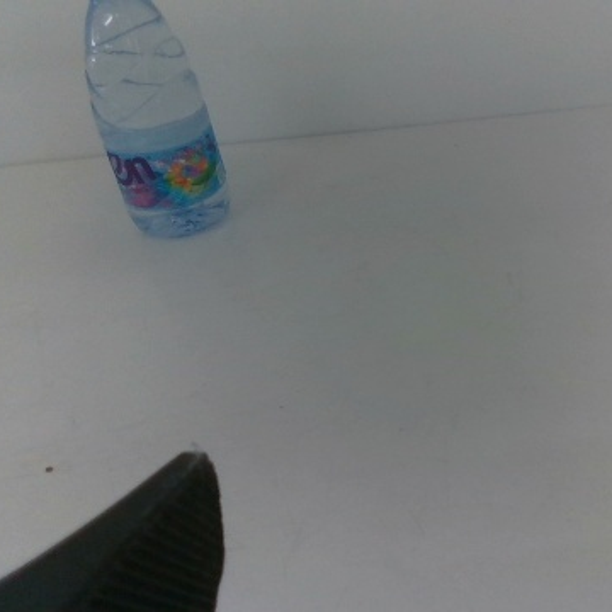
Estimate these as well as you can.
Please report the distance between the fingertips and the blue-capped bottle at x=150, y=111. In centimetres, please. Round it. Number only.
39

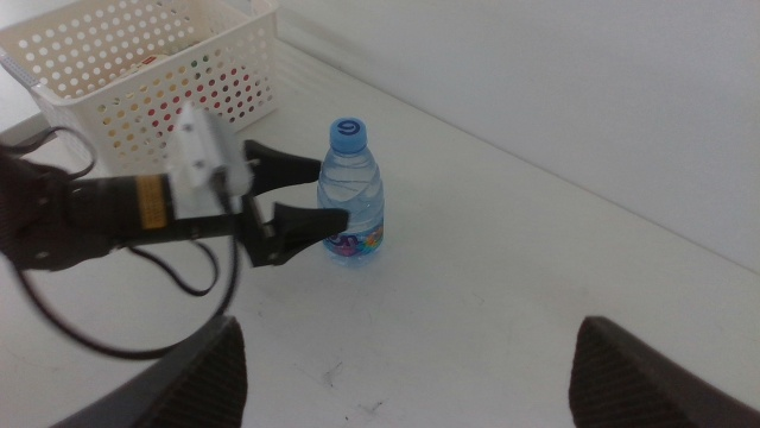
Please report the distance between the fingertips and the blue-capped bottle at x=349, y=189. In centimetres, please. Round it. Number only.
37

